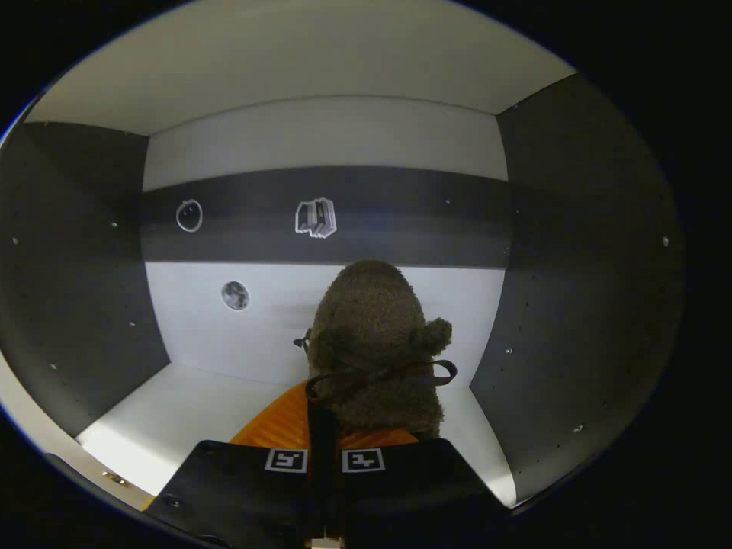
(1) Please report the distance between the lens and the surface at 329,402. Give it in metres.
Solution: 0.099
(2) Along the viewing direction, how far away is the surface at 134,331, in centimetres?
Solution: 21.9
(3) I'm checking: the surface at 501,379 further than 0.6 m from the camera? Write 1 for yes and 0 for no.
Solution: 0
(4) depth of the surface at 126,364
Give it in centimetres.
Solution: 18.8
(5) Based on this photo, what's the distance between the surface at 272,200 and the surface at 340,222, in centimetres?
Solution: 7.9
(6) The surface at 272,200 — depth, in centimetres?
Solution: 23.9
